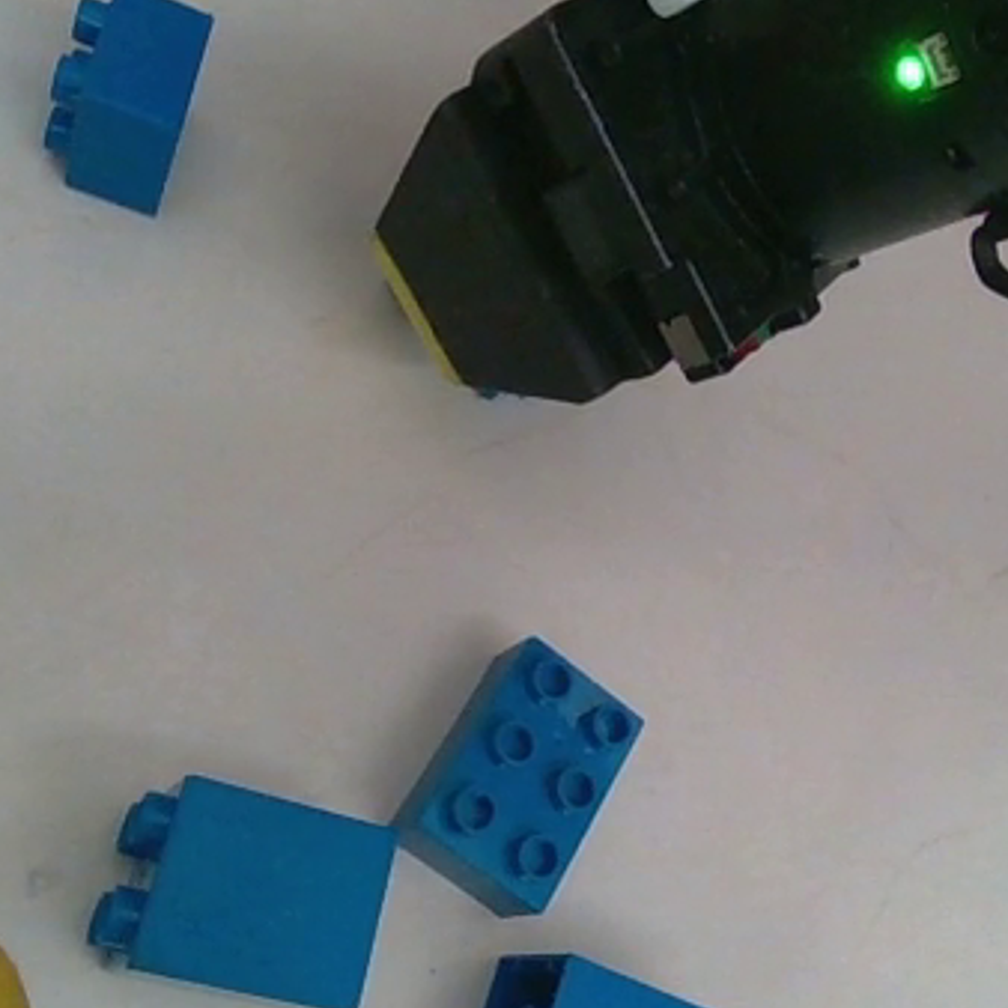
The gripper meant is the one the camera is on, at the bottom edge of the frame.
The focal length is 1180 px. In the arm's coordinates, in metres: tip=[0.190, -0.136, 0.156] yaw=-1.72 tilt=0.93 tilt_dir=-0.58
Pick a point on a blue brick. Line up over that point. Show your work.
Blue brick: at (263, 905)
Where the gripper would land: (257, 1005)
Gap right in the image: about 0.000 m
Gap up in the image: about 0.015 m
Image right, in the arm's axes = (cos(yaw), sin(yaw)) = (cos(-1.72), sin(-1.72)) = (-0.149, -0.989)
Image up, in the arm's axes = (-sin(yaw), cos(yaw)) = (0.989, -0.149)
Move = gap right * image right + gap up * image up = 0.000 * (-0.149, -0.989) + 0.015 * (0.989, -0.149) = (0.015, -0.002) m
New position = tip + move = (0.190, -0.136) + (0.015, -0.002) = (0.205, -0.138) m
Length of the move = sqrt(0.015^2 + (-0.002)^2) = 0.015 m
Lined up before moving (within 0.02 m)? 0.015 < 0.02, so yes
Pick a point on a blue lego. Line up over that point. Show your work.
Blue lego: at (123, 87)
Where the gripper would land: (257, 1005)
Gap right in the image: about -0.043 m
Gap up in the image: about 0.165 m
Image right, in the arm's axes = (cos(yaw), sin(yaw)) = (cos(-1.72), sin(-1.72)) = (-0.149, -0.989)
Image up, in the arm's axes = (-sin(yaw), cos(yaw)) = (0.989, -0.149)
Move = gap right * image right + gap up * image up = -0.043 * (-0.149, -0.989) + 0.165 * (0.989, -0.149) = (0.170, 0.018) m
New position = tip + move = (0.190, -0.136) + (0.170, 0.018) = (0.360, -0.118) m
Length of the move = sqrt(0.170^2 + 0.018^2) = 0.171 m
Lined up before moving (within 0.02 m)? 0.171 >= 0.02, so no
